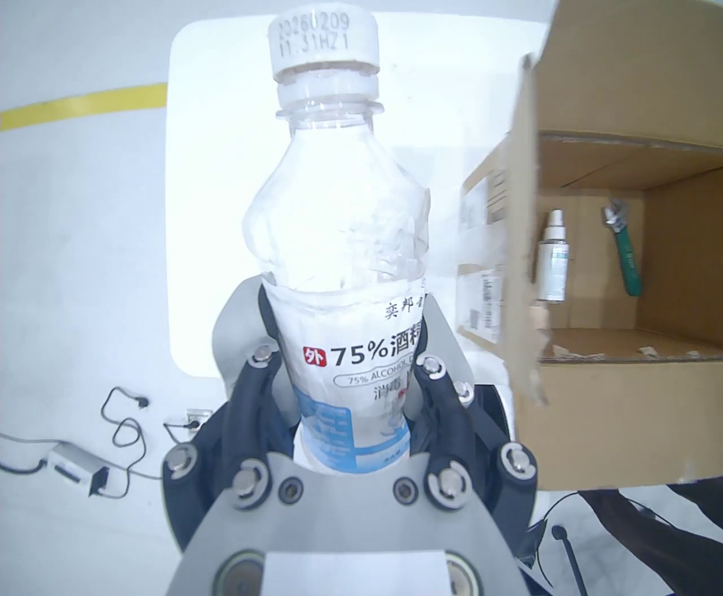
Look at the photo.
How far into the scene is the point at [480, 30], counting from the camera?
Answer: 0.340 meters
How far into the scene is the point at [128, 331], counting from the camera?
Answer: 1.050 meters
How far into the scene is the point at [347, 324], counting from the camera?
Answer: 0.084 meters
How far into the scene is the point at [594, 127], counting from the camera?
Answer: 0.233 meters
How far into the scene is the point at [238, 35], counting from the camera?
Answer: 0.349 meters
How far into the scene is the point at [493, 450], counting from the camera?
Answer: 0.072 meters
